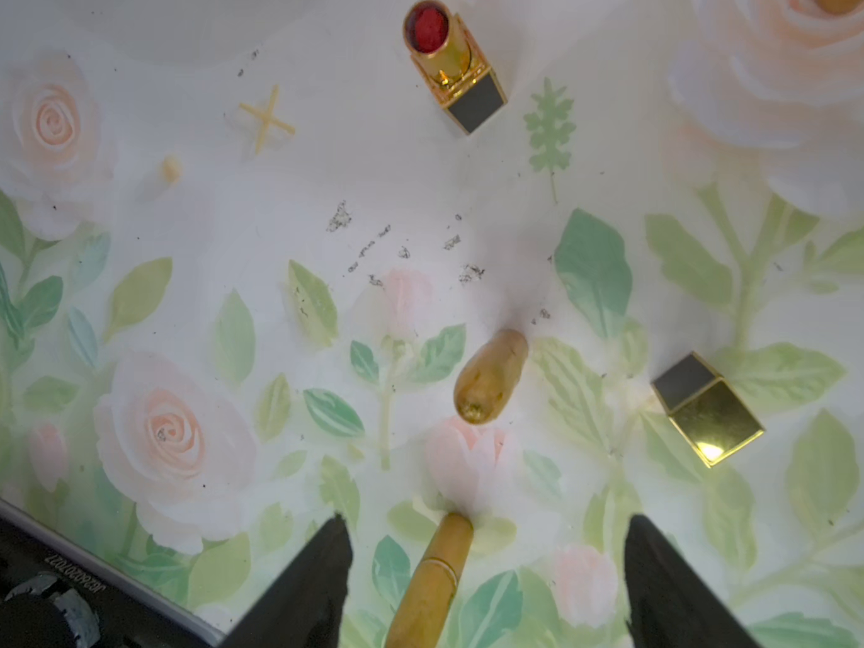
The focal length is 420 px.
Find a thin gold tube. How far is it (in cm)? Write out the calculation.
Position in the image: (429, 578)
Endpoints: (411, 579), (454, 597)
Apparent size = √((454 - 411)² + (597 - 579)²) = 47 px
Actual size ≈ 1.9 cm
Depth = focal length × actual size / apparent size = 420 × 1.9 / 47 = 17.0 cm
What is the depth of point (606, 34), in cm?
17.5
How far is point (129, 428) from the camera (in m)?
0.250
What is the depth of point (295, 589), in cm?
7.1
